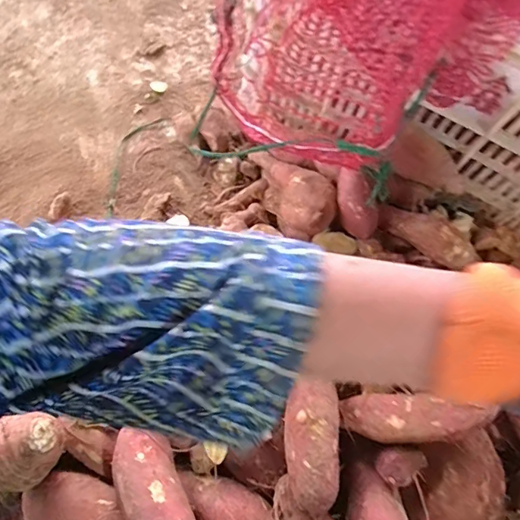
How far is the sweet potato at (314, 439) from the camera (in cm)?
37.9
